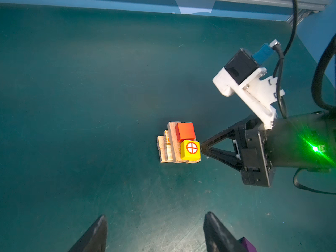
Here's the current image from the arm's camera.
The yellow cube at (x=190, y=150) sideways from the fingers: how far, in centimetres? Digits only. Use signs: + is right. 6.3
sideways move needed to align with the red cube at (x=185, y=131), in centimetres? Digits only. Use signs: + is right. 5.8
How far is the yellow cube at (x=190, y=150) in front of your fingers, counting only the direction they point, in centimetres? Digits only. 14.4
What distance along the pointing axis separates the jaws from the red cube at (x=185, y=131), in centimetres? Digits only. 17.1
